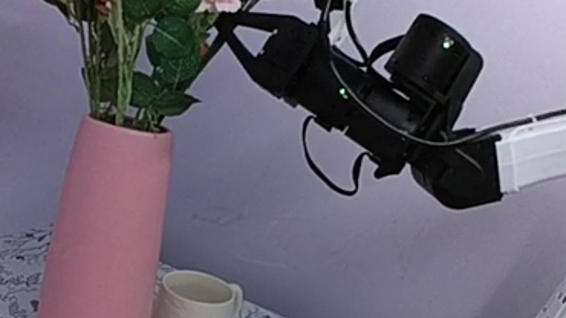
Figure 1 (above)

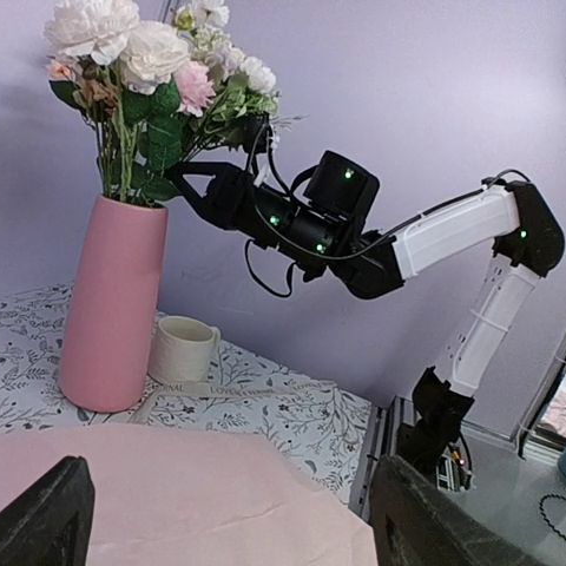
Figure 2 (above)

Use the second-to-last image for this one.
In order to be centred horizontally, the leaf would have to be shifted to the right.
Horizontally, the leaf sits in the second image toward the left.
